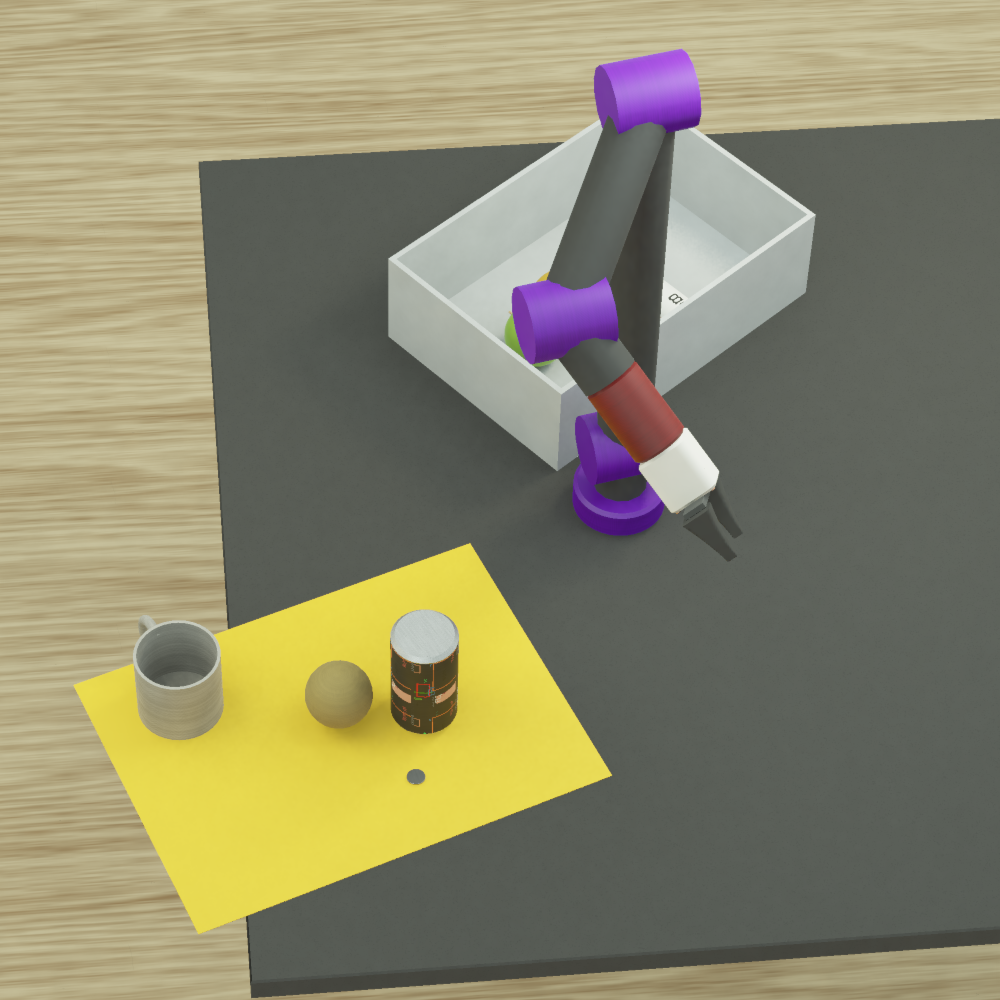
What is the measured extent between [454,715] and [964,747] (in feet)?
1.646

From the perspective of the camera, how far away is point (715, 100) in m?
5.346

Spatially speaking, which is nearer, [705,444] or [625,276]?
[625,276]

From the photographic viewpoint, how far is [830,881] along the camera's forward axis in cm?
335.0

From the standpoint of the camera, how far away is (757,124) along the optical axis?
531.4cm

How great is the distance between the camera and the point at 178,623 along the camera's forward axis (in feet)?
11.253

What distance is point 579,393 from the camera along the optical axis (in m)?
3.610

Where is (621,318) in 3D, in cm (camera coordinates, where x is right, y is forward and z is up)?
(11.7, 340.0, 17.5)

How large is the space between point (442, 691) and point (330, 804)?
0.153 m

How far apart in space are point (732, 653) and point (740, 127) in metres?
1.927

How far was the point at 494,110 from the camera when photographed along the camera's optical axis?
5.321 meters

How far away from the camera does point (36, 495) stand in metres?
4.811

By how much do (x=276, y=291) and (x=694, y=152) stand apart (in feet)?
1.581

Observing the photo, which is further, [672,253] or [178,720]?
[672,253]

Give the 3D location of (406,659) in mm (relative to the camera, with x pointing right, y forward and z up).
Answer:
(-89, 3361, -152)

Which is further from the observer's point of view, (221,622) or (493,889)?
(221,622)

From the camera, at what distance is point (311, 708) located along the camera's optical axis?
342.1 centimetres
